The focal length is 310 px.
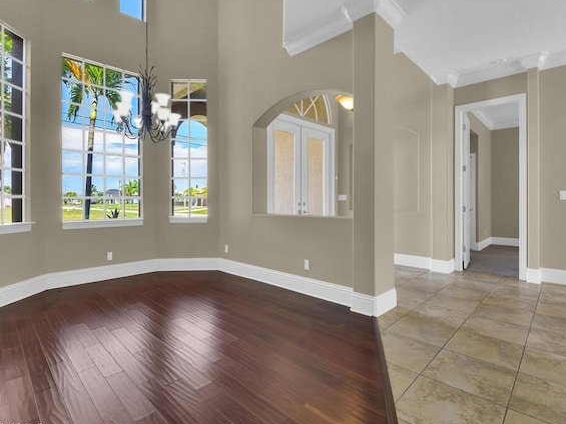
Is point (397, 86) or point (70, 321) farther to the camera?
point (397, 86)

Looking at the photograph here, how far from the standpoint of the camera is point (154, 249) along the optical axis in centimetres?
515

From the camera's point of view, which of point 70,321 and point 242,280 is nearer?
point 70,321

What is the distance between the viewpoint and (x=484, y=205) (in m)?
7.14

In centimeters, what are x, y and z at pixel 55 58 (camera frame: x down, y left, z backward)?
(-210, 309, -417)

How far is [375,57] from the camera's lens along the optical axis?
9.74 ft

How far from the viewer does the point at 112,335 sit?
278cm

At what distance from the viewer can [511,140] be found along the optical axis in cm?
718

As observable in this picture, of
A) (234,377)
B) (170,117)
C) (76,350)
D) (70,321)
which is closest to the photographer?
(234,377)

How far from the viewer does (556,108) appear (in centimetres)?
401

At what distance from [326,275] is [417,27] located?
9.86 feet

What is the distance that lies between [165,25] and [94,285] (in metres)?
4.27

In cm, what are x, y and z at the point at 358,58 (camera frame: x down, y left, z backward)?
(-159, -78, -311)

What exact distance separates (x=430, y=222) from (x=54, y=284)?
553 cm

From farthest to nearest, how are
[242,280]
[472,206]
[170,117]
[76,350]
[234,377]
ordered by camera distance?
1. [472,206]
2. [242,280]
3. [170,117]
4. [76,350]
5. [234,377]

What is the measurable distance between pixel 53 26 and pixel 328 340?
5241mm

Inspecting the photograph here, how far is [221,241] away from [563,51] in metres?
5.50

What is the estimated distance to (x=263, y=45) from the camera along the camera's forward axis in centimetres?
440

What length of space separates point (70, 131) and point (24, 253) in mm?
1751

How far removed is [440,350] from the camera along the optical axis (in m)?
2.40

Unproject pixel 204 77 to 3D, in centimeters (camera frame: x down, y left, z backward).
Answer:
(-230, 133, -517)

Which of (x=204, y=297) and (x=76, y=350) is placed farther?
(x=204, y=297)

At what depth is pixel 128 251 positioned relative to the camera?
4.90 metres
